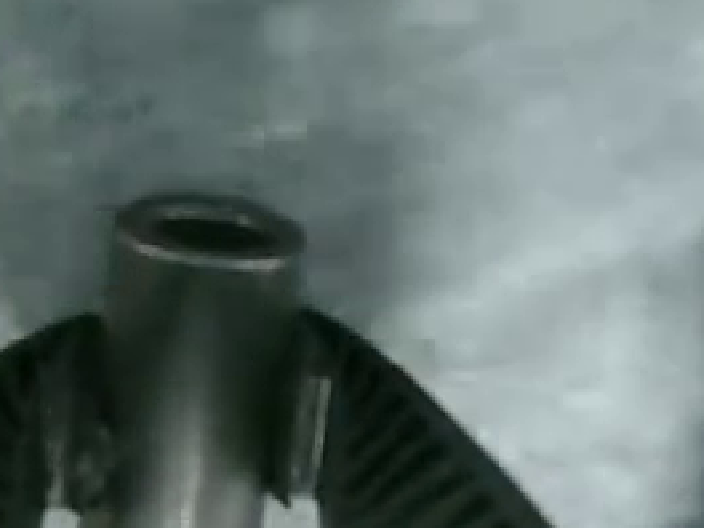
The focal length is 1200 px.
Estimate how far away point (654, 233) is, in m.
0.119
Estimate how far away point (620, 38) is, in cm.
11.4
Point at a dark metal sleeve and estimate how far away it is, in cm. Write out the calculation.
Pixel: (201, 305)
Opposite edges: (103, 390), (275, 409)
Apparent size = sqrt((275 - 103)^2 + (409 - 390)^2) = 173 px
True size: about 1.6 cm
Distance = focal length * true size / apparent size = 1200 * 1.6 / 173 = 11.1 cm
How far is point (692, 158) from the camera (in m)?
0.117
